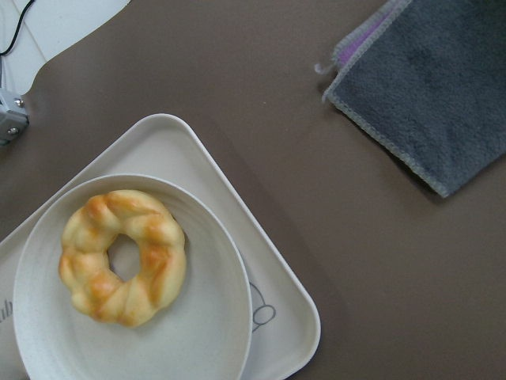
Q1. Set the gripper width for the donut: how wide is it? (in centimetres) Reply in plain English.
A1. The width across the donut works out to 10.7 centimeters.

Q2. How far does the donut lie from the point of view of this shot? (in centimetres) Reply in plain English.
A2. In this image, the depth of the donut is roughly 29.2 centimeters.

